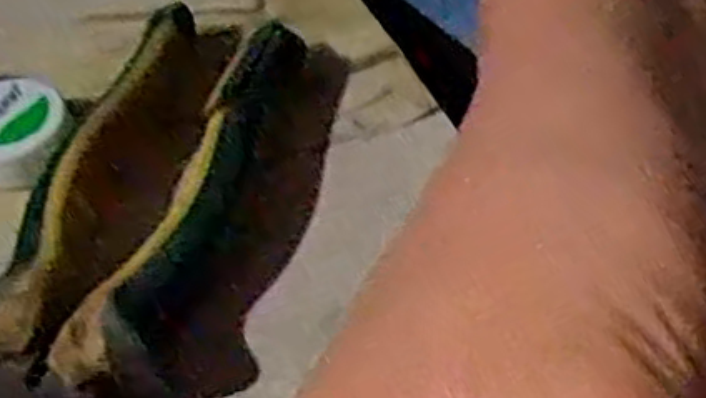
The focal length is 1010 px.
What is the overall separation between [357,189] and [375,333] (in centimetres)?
12.8

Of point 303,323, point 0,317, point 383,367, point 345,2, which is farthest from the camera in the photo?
point 345,2

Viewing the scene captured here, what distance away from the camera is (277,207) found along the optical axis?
27.3cm

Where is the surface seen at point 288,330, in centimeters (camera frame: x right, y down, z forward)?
(-1.6, 3.3, 25.5)

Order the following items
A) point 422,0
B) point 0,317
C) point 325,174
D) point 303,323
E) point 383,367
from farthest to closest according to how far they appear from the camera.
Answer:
point 422,0, point 325,174, point 303,323, point 0,317, point 383,367

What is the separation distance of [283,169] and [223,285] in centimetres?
4.1

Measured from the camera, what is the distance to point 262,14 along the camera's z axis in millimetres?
334

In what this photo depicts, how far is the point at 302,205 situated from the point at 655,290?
0.508 ft

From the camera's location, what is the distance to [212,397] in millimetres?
241

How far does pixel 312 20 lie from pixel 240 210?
3.47 inches

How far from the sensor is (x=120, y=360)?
0.749 feet

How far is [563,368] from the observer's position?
0.13 meters

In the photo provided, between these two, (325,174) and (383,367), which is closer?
(383,367)

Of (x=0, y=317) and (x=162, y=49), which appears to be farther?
(x=162, y=49)

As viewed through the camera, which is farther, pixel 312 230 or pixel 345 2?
pixel 345 2

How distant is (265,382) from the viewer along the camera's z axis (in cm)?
24.6

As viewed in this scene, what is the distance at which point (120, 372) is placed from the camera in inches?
8.98

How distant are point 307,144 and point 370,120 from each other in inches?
0.92

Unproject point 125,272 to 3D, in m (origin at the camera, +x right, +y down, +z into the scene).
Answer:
(-0.054, 0.017, 0.240)

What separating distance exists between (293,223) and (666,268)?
0.15 m

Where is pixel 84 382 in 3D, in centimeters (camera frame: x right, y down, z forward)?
(-5.9, 4.0, 22.4)

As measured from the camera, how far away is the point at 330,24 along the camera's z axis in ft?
1.08

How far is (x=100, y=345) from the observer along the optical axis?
227 mm
